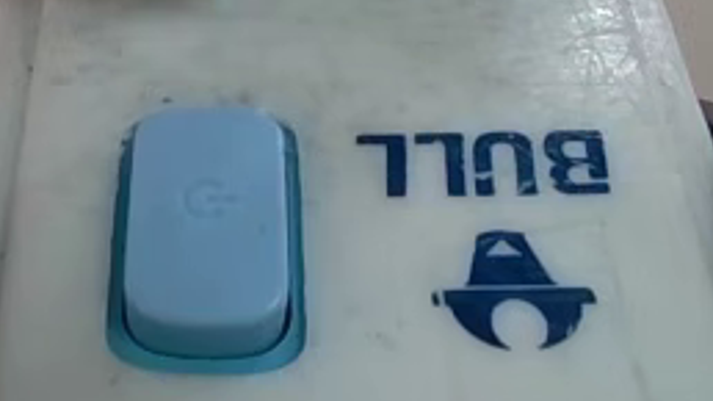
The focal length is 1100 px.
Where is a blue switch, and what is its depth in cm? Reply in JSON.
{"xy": [205, 261], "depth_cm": 7.3}
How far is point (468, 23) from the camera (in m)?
0.09
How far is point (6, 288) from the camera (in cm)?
7.5
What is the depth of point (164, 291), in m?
0.07
